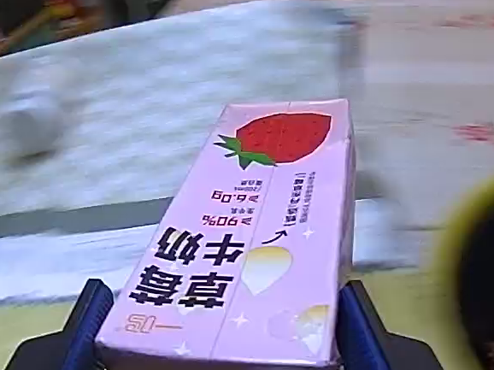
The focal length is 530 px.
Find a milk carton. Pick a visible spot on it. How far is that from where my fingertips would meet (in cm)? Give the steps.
Where the fingertips would meet: at (227, 308), depth ≈ 12.9 cm
Milk carton: at (254, 242), depth ≈ 12.5 cm
Ahead = object depth − fingertip depth = 12.5 − 12.9 = -0.4 cm
Right of the fingertips ≈ 0.6 cm
Down from the fingertips ≈ -1.8 cm
Distance = √(ahead² + right² + down²) = √((-0.4)² + 0.6² + (-1.8)²) = 1.9 cm
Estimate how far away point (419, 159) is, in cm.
111.9
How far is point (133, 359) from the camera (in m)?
0.101
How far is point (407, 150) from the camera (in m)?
1.155
